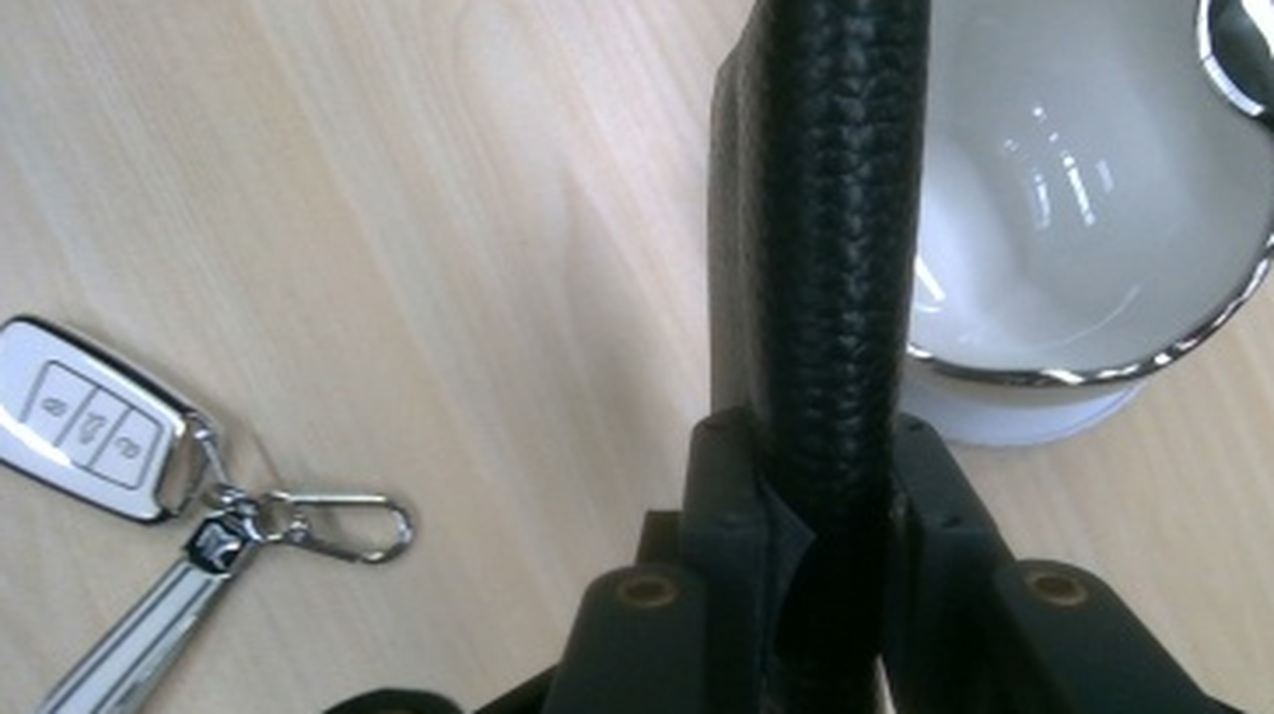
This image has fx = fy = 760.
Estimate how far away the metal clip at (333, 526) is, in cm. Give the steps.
True size ≈ 4.6 cm
Edge pixels: (257, 524), (414, 530)
Apparent size = sqrt((414 - 257)^2 + (530 - 524)^2) = 157 px
Depth = focal length * true size / apparent size = 760 * 4.6 / 157 = 22.3 cm
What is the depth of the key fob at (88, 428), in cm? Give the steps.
True size ≈ 3.8 cm
Edge pixels: (61, 489), (119, 362)
Apparent size = sqrt((119 - 61)^2 + (489 - 362)^2) = 140 px
Depth = focal length * true size / apparent size = 760 * 3.8 / 140 = 20.6 cm
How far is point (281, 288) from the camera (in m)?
0.242
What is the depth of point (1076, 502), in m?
0.290
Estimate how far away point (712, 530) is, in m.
0.076
